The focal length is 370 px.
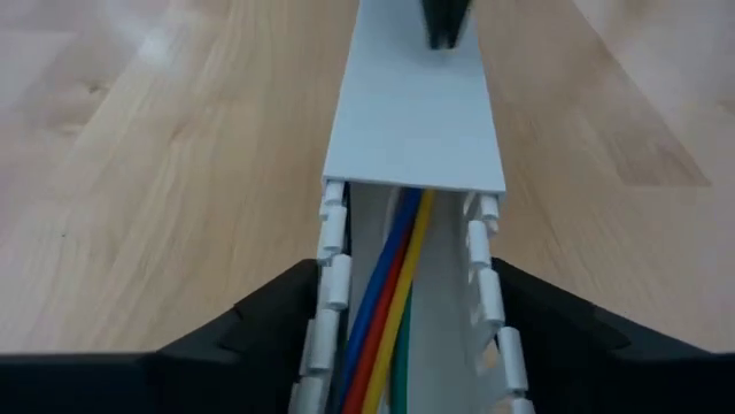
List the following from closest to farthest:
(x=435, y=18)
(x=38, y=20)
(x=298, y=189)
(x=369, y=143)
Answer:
1. (x=369, y=143)
2. (x=435, y=18)
3. (x=298, y=189)
4. (x=38, y=20)

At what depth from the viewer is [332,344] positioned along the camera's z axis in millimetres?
78

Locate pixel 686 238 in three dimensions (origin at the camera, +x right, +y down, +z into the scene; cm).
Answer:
(13.0, 1.1, 15.1)

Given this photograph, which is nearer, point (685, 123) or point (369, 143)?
point (369, 143)

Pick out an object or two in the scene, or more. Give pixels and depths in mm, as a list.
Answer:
- plain white cover (415, 115): 117 mm

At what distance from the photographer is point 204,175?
162 mm

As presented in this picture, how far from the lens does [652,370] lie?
0.052 meters

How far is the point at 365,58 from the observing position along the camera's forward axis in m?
0.133

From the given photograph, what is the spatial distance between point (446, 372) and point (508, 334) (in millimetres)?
38

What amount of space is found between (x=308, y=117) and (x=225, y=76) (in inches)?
2.42

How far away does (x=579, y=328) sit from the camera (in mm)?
67

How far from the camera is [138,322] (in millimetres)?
119

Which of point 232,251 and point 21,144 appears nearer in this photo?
point 232,251

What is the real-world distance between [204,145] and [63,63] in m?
0.116

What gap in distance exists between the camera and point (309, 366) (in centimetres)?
7.6

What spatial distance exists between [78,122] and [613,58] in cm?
31.7

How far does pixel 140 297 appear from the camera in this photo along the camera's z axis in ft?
0.409

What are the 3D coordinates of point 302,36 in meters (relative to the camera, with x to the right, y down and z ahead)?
(-0.044, -0.114, 0.242)
